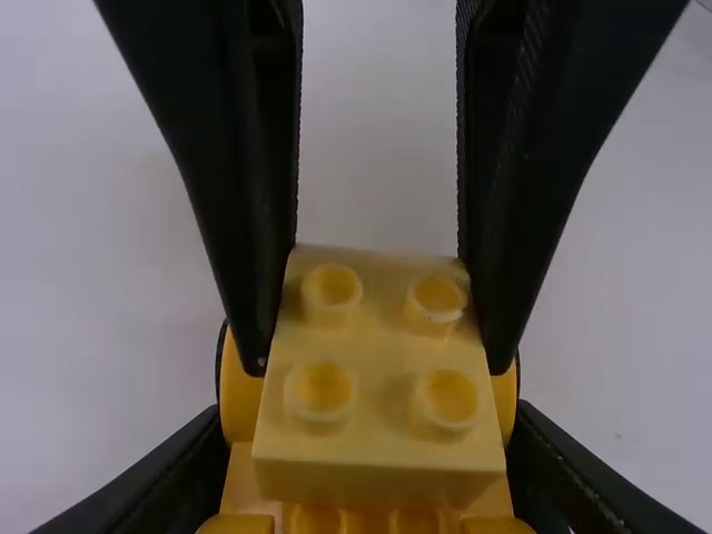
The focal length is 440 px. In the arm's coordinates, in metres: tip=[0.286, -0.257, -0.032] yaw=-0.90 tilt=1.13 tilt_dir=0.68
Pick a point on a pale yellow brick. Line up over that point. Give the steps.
Pale yellow brick: pixel (376, 444)
Spot straight below the gripper: (367, 428)
Gap right in the image ~ 0.002 m
Gap up in the image ~ -0.013 m
Image right, in the arm's axes = (cos(yaw), sin(yaw)) = (cos(-0.90), sin(-0.90)) = (0.622, -0.783)
Image up, in the arm's axes = (-sin(yaw), cos(yaw)) = (0.783, 0.622)
Move = gap right * image right + gap up * image up = 0.002 * (0.622, -0.783) + (-0.013) * (0.783, 0.622) = (-0.009, -0.010) m
Target = tip + move = (0.286, -0.257) + (-0.009, -0.010) = (0.277, -0.267) m
Length of the move = sqrt((-0.009)**2 + (-0.010)**2) = 0.013 m
Lined up already (within 0.02 m)? 0.013 < 0.02, so yes
